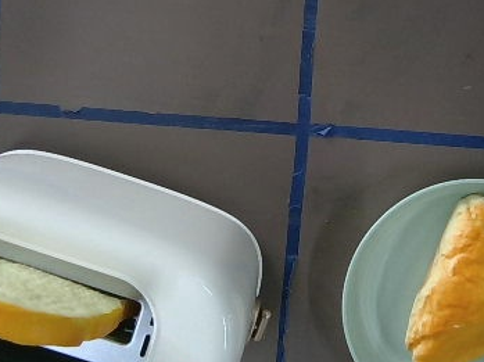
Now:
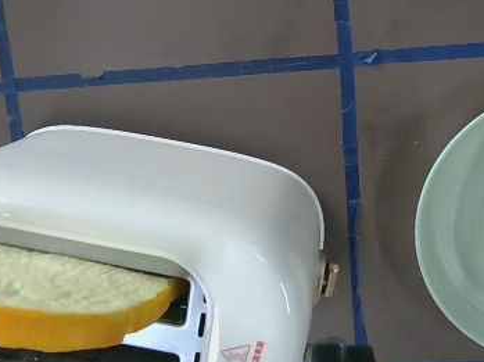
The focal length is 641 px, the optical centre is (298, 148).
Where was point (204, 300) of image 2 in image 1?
[151, 323]
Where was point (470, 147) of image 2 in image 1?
[400, 221]
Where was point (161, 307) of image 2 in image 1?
[113, 323]
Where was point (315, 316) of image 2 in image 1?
[244, 356]
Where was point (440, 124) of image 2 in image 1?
[377, 197]
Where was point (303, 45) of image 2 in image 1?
[266, 110]
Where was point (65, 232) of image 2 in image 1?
[36, 245]
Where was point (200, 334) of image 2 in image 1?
[142, 354]
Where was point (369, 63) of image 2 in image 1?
[323, 135]
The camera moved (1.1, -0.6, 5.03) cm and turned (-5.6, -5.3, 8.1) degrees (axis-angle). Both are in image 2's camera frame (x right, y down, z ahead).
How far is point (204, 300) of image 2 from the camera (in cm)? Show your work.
Match in image 1: (151, 323)
Lens distortion: small
Without the rotation = (151, 323) rotated by (5.6, 5.3, -8.1) degrees = (235, 269)
Disparity in x = 235 − 204 = 31 px
Pixels from centre = 235 − 298 = -63 px
Depth = (focal length × move right − pixels from centre × move ahead) ÷ disparity = (641 × 1.1 − (-63) × 5.03) ÷ 31 = (705.1 − (-316.89)) ÷ 31 = 1021.99 ÷ 31 = 33.0 cm
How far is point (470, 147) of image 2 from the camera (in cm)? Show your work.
Match in image 1: (400, 221)
Lens distortion: small
Without the rotation = (400, 221) rotated by (5.6, 5.3, -8.1) degrees = (466, 140)
Disparity in y = 140 − 147 = -7 px, too small to triangulate
Estimated depth ≈ 44.2 cm
